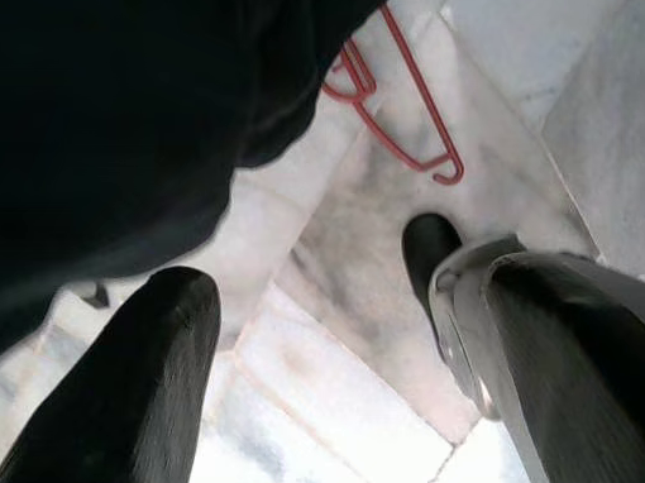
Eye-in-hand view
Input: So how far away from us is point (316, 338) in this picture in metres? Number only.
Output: 0.656
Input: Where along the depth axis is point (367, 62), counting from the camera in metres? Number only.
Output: 0.600
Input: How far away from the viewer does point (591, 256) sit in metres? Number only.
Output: 0.597
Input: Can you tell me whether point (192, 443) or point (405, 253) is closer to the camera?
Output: point (192, 443)
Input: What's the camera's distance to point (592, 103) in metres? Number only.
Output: 0.579
